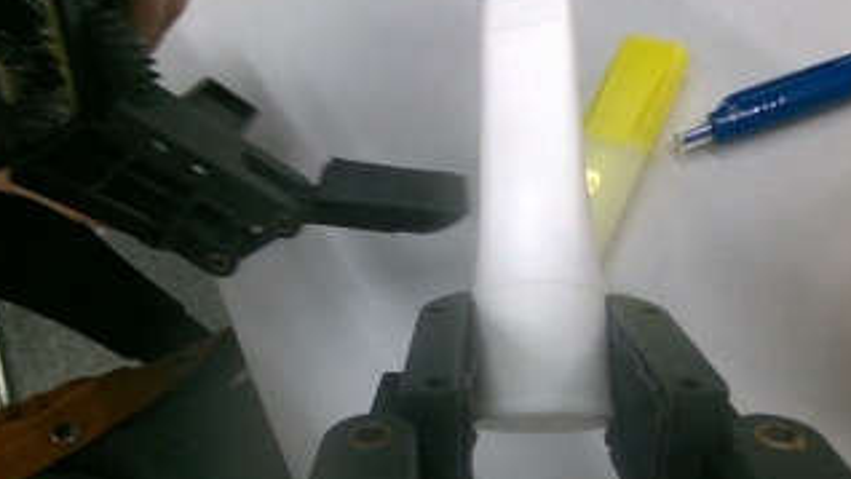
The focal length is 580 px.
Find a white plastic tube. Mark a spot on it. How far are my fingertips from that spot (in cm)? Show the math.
Where the fingertips would meet: pixel (532, 338), depth ≈ 11.2 cm
White plastic tube: pixel (539, 287), depth ≈ 8.2 cm
Ahead = object depth − fingertip depth = 8.2 − 11.2 = -3.0 cm
Right of the fingertips ≈ -0.1 cm
Down from the fingertips ≈ -0.9 cm
Straight-line distance = √(ahead² + right² + down²) = √((-3.0)² + (-0.1)² + (-0.9)²) = 3.1 cm
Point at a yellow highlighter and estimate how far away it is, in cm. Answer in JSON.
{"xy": [627, 113], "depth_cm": 18.1}
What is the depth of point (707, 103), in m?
0.191
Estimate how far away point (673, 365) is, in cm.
7.2
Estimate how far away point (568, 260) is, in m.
0.084
